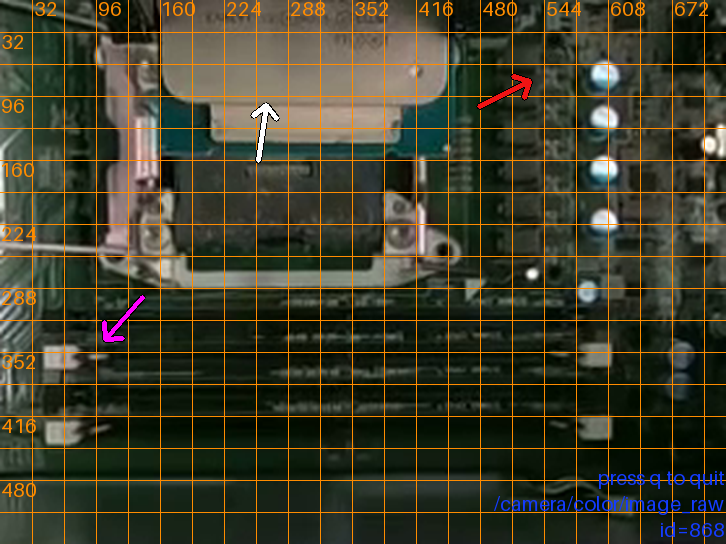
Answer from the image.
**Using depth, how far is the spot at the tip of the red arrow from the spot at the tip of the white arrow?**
Approximately 0.153 m.

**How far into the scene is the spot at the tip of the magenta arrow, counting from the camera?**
Approximately 0.294 m.

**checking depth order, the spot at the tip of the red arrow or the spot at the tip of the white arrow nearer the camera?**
The spot at the tip of the white arrow.

